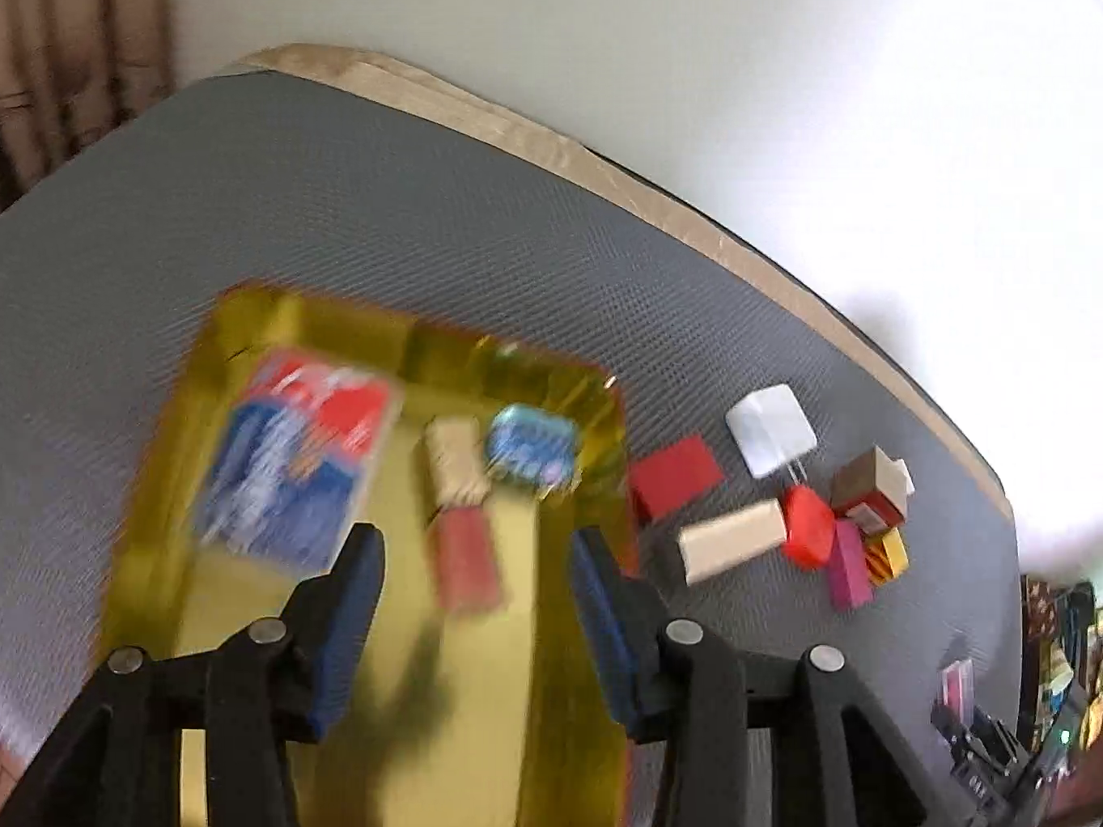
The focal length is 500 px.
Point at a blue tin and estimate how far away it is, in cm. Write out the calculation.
Pixel: (532, 443)
Edge pixels: (487, 433), (576, 463)
Size in the image = sqrt((576 - 487)^2 + (463 - 433)^2) = 94 px
Physical size ≈ 4.0 cm
Distance = focal length * physical size / size in the image = 500 * 4.0 / 94 = 21.3 cm
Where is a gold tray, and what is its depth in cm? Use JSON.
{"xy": [565, 694], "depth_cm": 17.3}
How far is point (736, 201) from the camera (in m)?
0.41
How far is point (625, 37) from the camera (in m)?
0.33
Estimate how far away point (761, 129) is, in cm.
34.0
